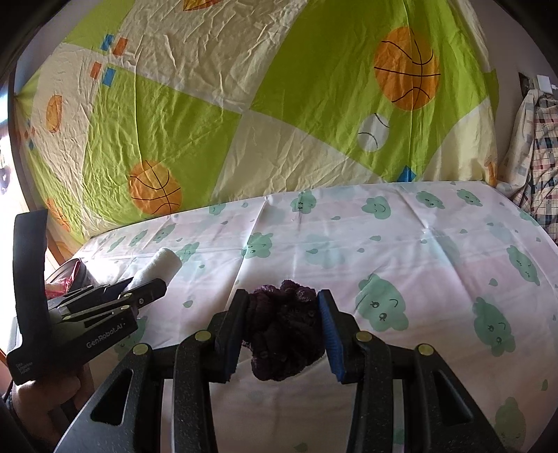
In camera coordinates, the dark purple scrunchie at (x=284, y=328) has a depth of 0.103 m.
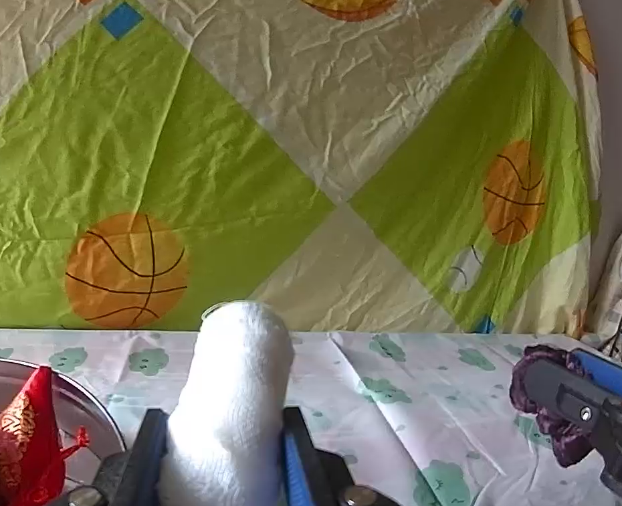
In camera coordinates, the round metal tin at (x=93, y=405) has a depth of 0.183 m.
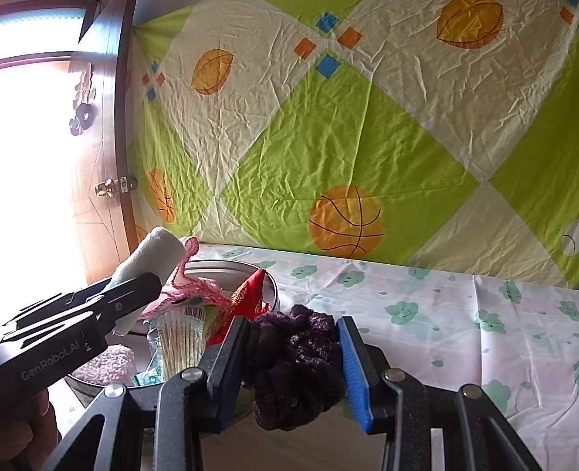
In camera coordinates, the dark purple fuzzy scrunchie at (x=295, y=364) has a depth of 0.099 m.
